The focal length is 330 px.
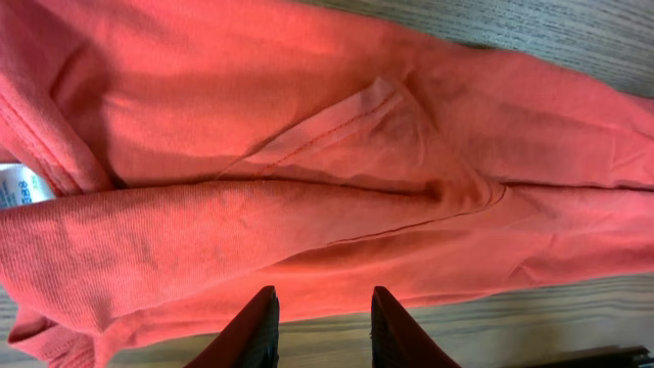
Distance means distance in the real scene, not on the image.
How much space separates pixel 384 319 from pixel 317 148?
10.5 centimetres

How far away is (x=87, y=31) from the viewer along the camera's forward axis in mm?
123

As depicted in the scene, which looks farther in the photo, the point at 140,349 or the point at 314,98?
the point at 140,349

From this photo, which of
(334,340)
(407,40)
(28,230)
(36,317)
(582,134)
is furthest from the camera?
(334,340)

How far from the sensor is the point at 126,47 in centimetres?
12.8

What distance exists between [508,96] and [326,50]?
10.7cm

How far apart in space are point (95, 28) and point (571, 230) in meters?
0.313

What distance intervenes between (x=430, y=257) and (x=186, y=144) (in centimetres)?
17.0

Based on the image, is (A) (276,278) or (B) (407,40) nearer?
(B) (407,40)

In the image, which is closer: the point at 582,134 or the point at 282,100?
the point at 282,100

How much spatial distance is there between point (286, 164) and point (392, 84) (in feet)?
0.212

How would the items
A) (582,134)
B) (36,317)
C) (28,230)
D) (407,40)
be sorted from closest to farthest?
(28,230) < (407,40) < (36,317) < (582,134)

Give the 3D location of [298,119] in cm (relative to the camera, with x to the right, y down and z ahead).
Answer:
(-1.4, -3.1, 15.8)

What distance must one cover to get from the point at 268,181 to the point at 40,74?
0.318ft

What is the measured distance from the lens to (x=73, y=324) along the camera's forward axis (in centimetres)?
14.0

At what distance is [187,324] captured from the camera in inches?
7.98

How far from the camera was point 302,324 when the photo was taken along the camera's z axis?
0.805 ft

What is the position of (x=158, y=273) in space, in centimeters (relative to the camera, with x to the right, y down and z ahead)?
(-7.6, 4.0, 15.0)

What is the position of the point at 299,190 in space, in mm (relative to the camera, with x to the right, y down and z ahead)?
(-14, 3, 168)

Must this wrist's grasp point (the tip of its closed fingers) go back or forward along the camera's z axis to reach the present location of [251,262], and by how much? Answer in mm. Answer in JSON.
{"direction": "forward", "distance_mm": 72}

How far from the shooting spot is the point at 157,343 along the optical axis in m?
0.219

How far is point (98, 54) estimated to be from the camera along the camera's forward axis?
128 millimetres

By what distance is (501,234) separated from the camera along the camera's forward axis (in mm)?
231

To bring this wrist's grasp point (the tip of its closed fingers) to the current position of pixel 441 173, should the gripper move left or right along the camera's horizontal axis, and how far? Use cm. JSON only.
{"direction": "right", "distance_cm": 6.7}

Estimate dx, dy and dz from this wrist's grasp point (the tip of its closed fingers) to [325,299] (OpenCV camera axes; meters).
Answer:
(0.000, 0.044, 0.131)

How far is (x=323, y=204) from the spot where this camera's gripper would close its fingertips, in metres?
0.080

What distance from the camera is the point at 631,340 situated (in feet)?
1.408
